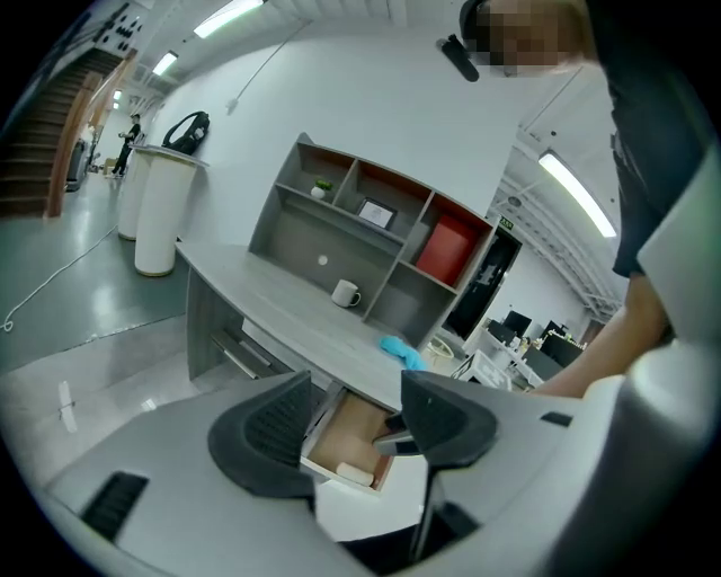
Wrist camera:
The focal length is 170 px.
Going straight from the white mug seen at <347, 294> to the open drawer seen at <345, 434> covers 483 mm.
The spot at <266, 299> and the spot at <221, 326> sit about 544 mm from each other.
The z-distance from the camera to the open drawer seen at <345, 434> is 354 mm.
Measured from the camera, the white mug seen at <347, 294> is 687 mm away.
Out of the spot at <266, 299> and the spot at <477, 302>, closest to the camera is the spot at <266, 299>.
